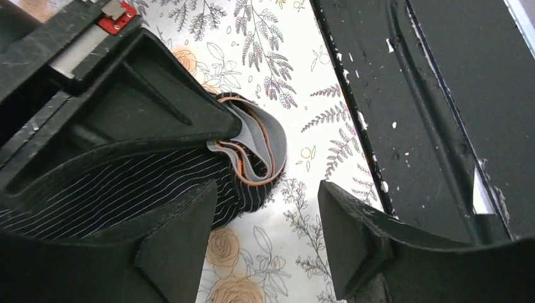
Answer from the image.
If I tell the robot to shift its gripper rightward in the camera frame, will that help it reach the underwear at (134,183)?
no
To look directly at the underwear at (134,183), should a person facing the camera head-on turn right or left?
right
